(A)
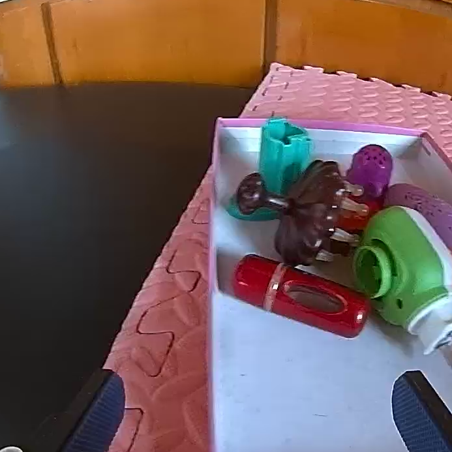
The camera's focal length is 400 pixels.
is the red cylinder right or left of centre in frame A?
right
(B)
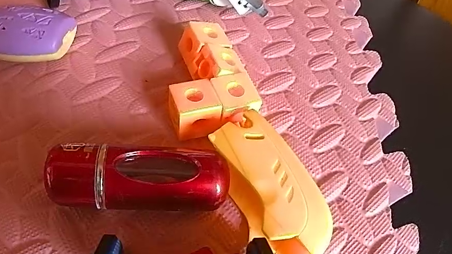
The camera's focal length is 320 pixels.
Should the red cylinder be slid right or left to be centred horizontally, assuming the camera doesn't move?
right
